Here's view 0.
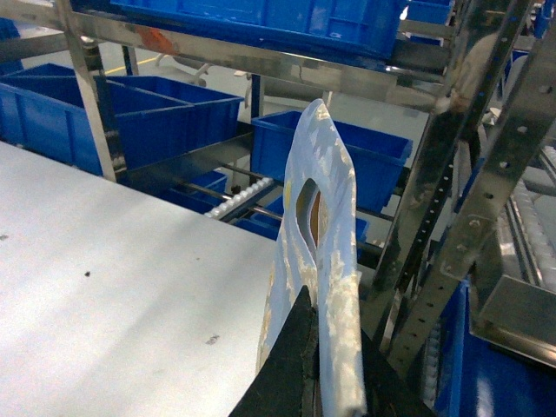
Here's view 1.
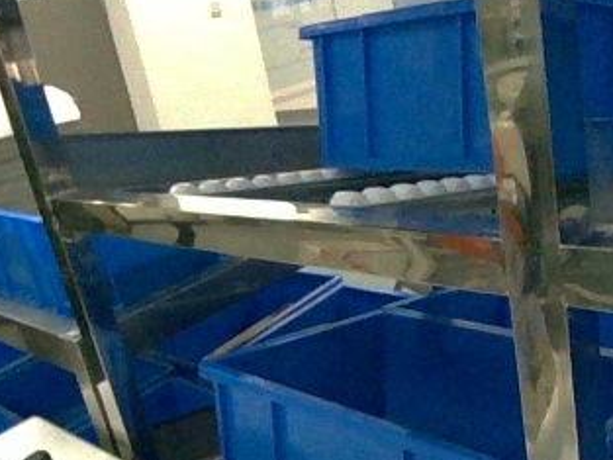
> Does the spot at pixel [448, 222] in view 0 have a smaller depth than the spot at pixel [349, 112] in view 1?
Yes
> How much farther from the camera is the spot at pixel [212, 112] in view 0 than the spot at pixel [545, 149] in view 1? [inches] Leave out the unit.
30.7
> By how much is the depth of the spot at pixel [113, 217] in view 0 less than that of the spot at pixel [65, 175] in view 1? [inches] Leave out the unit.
8.6
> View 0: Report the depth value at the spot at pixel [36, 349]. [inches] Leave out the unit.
18.7
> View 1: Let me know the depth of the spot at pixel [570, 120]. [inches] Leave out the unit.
16.7
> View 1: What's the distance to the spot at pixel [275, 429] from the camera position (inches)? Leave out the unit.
33.7
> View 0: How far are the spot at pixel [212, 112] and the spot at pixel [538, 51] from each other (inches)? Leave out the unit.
38.8
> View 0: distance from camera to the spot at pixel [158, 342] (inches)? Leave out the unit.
19.4
